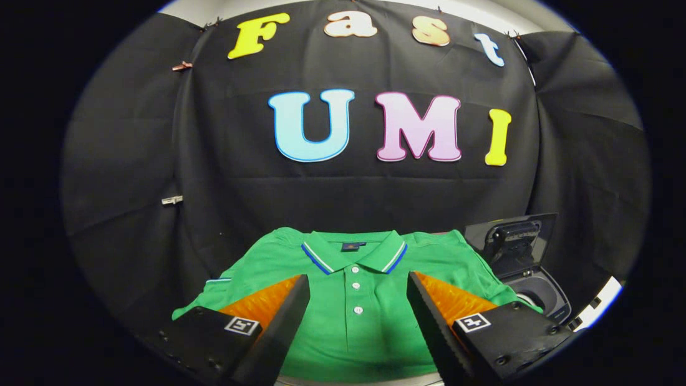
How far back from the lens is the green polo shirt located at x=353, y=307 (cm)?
approx. 18.1 centimetres
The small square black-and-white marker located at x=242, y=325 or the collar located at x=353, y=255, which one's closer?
the small square black-and-white marker
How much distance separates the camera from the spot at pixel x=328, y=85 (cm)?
approx. 68.9 centimetres
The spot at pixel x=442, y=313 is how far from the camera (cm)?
approx. 7.6 centimetres
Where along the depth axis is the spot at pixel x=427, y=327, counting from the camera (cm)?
approx. 7.9 centimetres
